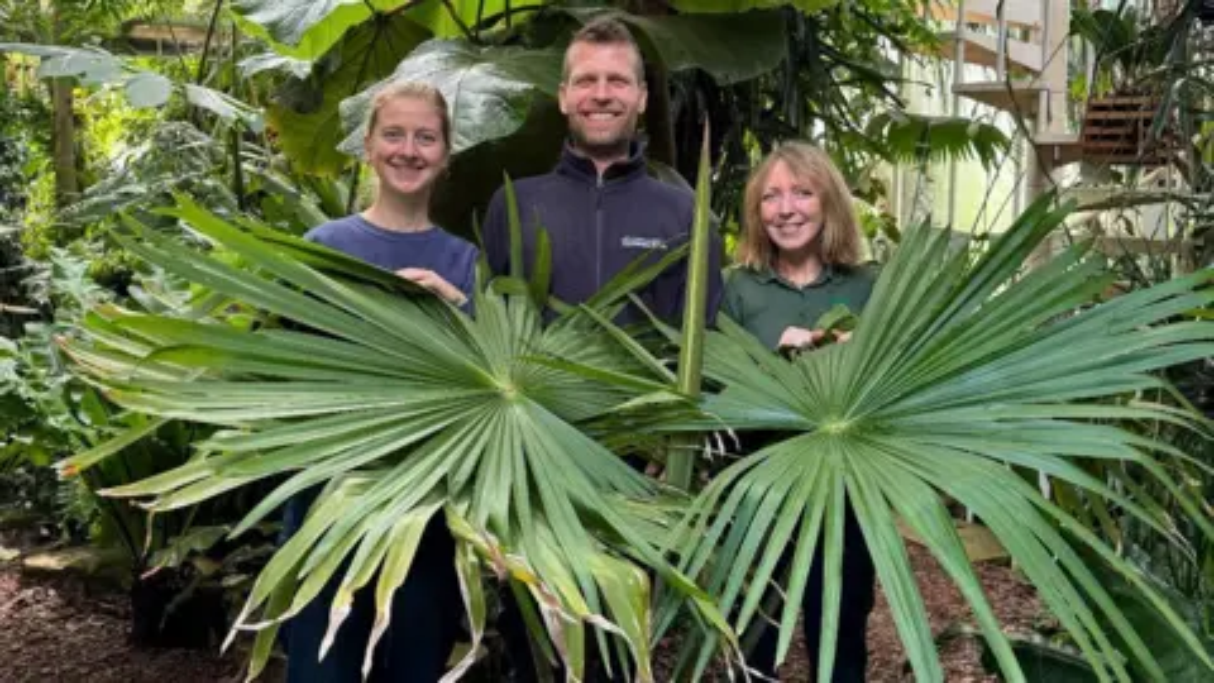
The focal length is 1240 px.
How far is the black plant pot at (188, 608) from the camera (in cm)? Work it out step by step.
Edges: (130, 610), (226, 610)
Actual size ~ 21.8 cm
Size in the image = 226 - 130 = 96 px
Distance from the camera = focal length * actual size / size in the image = 1240 * 21.8 / 96 = 281.6 cm
